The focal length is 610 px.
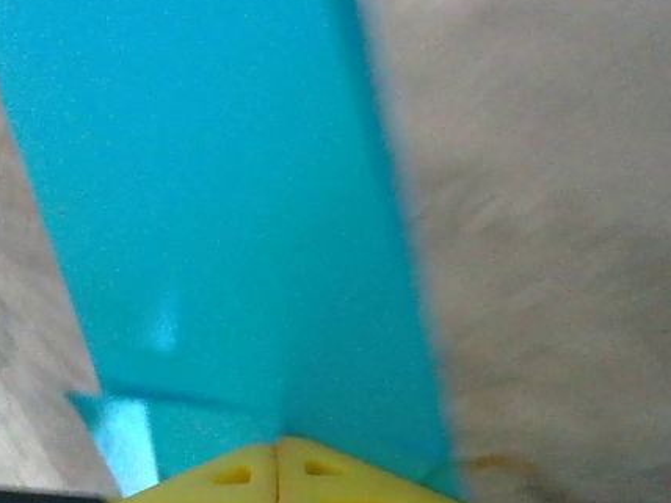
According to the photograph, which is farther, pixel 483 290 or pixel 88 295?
pixel 88 295

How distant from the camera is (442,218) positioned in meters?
0.06

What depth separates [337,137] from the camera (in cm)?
6.9

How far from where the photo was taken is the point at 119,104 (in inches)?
3.83

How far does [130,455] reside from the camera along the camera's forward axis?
137 mm

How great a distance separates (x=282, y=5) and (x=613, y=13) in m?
0.04

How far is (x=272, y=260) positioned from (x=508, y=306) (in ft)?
0.11

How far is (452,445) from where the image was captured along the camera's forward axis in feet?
0.23

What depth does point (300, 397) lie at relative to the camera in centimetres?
8.8

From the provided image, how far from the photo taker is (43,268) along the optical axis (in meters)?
0.15

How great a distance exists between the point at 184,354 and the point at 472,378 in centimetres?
5.8

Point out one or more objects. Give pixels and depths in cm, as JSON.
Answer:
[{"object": "paper", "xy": [207, 144], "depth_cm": 8.5}]

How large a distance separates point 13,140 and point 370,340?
4.24 inches

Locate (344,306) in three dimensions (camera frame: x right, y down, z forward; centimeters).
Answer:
(0.1, 0.7, 7.7)

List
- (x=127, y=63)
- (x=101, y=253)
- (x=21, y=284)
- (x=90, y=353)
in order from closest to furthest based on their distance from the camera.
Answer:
(x=127, y=63) → (x=101, y=253) → (x=90, y=353) → (x=21, y=284)

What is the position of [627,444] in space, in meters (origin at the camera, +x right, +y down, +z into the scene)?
(0.026, 0.017, 0.057)

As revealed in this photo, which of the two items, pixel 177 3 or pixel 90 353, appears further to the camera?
pixel 90 353

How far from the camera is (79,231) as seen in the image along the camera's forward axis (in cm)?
12.3
